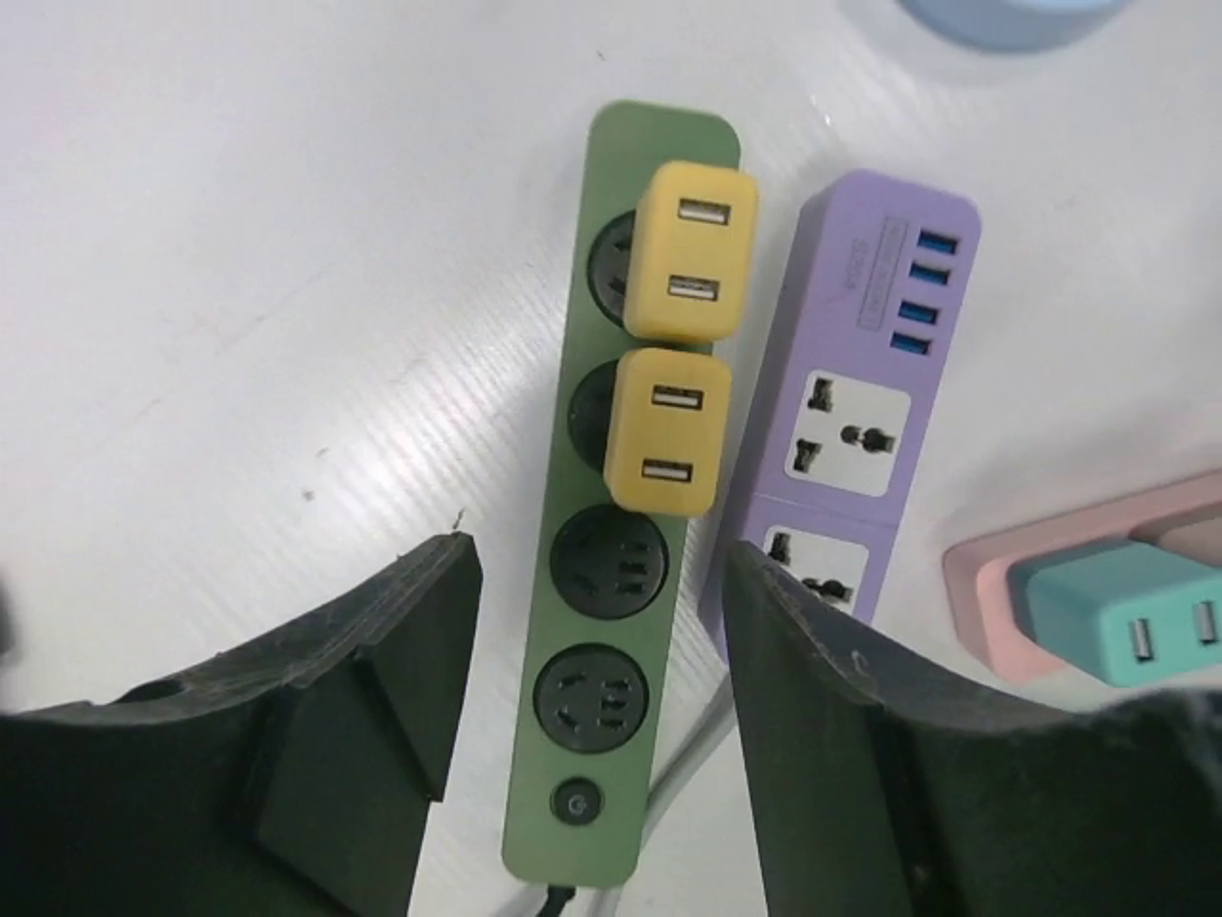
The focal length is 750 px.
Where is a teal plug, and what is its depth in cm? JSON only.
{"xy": [1127, 610], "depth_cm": 19.5}
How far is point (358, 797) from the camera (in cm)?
8.7
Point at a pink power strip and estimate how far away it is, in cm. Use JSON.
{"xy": [978, 564], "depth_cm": 24.3}
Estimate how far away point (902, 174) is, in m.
0.25
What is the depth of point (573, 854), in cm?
24.4
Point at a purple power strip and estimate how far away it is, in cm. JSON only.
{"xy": [884, 247], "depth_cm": 22.1}
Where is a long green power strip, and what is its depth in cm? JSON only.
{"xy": [634, 138], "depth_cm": 21.4}
